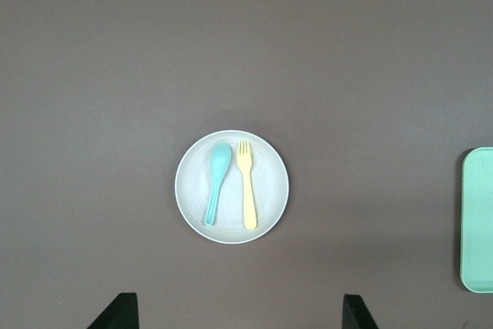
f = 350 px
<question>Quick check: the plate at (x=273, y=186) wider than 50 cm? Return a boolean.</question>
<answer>false</answer>
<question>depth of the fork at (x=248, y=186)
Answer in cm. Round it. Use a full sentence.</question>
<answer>From the look of it, the fork at (x=248, y=186) is 62 cm from the camera.</answer>
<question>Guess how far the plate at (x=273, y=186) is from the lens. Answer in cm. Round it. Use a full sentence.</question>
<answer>From the lens, the plate at (x=273, y=186) is about 63 cm away.</answer>
